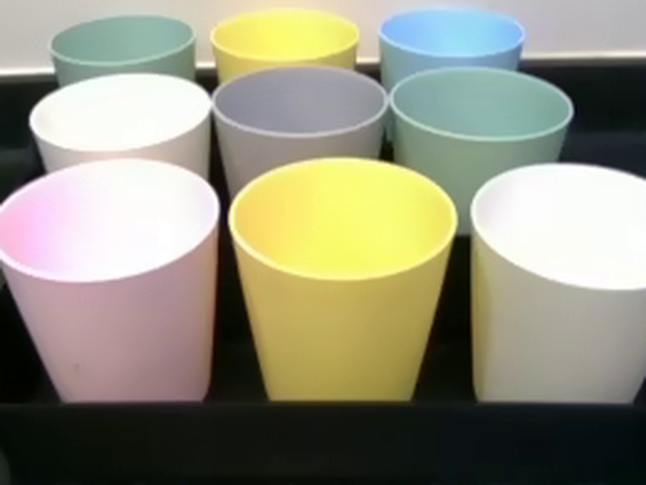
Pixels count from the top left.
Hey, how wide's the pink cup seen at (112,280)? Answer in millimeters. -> Around 66 millimeters
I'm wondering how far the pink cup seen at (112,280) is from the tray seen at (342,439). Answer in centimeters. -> Around 9.7 centimeters
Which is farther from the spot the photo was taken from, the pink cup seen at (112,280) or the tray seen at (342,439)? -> The tray
